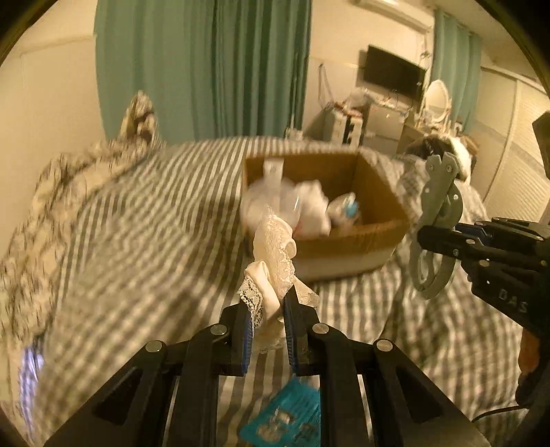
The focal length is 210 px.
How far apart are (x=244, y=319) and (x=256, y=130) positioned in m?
2.327

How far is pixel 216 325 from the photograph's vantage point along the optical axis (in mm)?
82

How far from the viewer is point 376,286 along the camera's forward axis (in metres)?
0.280

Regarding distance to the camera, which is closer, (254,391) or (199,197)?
(254,391)

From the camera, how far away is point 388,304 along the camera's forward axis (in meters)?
0.257

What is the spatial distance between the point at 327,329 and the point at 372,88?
7.862ft

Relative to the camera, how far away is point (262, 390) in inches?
6.75

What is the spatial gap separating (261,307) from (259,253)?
3.5cm

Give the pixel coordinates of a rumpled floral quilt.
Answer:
[44,206]

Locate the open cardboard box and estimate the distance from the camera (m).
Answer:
[374, 237], 0.232 m

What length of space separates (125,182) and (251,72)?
1.987 meters

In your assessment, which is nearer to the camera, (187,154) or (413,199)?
(413,199)

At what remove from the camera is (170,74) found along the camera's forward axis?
0.902 m

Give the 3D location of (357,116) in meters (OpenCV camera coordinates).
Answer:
(0.780, -1.035, 1.500)

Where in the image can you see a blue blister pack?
(288,419)

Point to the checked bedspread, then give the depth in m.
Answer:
[130, 261], 0.245 m

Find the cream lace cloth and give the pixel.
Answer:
(271, 254)

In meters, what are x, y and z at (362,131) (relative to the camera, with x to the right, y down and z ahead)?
(0.860, -0.941, 1.606)

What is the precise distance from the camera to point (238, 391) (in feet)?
0.525

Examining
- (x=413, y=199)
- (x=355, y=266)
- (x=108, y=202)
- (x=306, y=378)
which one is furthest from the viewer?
(x=413, y=199)

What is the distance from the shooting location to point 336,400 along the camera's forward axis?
0.044m

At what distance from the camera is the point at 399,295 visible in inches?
10.16
